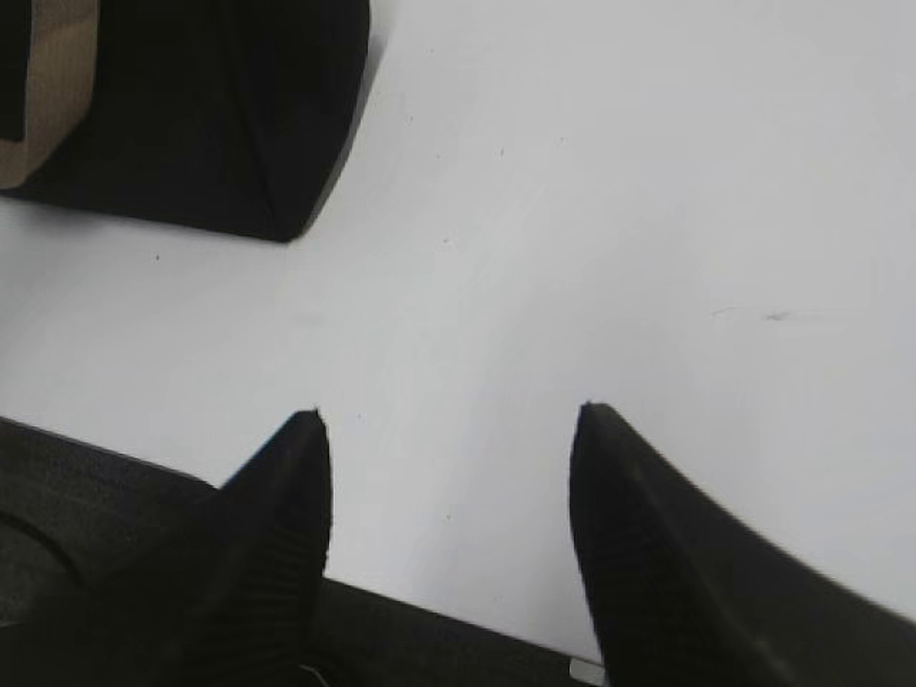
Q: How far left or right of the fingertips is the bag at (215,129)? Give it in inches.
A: 4.0 in left.
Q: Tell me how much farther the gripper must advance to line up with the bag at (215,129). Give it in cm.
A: About 22.0 cm.
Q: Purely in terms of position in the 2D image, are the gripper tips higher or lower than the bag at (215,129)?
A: Lower.
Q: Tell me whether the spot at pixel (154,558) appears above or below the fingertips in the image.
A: Below.
